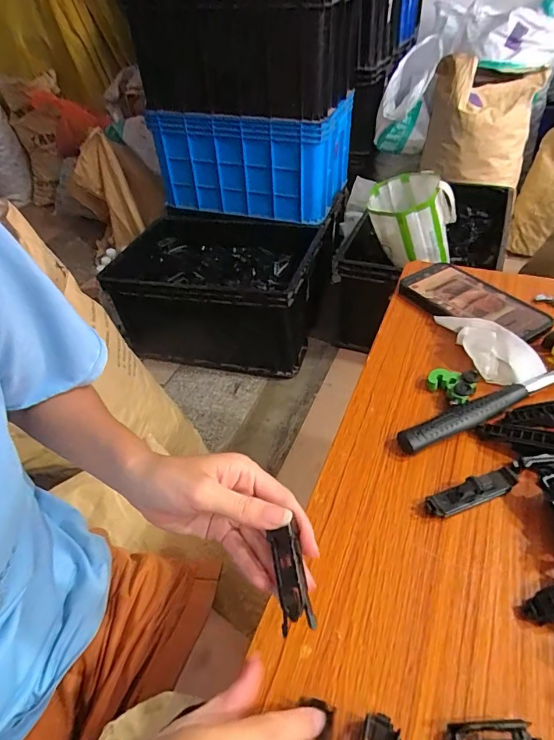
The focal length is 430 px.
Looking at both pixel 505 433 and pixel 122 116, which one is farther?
pixel 122 116

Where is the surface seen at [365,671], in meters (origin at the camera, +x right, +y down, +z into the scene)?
(0.054, 0.183, 0.262)

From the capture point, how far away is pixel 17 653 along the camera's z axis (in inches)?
13.85

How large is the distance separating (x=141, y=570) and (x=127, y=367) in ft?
1.559

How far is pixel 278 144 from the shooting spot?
1353 millimetres

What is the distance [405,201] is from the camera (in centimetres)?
121.4

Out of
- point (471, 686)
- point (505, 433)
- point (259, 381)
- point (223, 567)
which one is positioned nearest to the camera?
point (471, 686)

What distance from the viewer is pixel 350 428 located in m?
0.394

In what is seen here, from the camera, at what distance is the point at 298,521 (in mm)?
273

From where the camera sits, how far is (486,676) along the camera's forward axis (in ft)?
0.844

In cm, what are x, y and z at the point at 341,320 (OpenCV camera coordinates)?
(26.7, -20.7, 178.8)

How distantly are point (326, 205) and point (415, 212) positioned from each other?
53.1 cm

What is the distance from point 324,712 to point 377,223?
1.102 m

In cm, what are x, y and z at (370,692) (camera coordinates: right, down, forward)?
(5.5, 19.1, 25.5)

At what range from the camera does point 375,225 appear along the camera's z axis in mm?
1160

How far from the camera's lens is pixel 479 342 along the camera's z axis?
0.420 metres

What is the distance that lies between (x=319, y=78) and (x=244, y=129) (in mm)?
263

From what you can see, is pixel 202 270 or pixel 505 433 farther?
pixel 202 270

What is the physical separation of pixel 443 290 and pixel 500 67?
173.8cm

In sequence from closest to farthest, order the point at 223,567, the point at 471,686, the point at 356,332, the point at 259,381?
the point at 471,686, the point at 223,567, the point at 259,381, the point at 356,332

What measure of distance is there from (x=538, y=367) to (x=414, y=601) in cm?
24.2

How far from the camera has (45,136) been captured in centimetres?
229.5

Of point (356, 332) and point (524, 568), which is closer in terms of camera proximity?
point (524, 568)
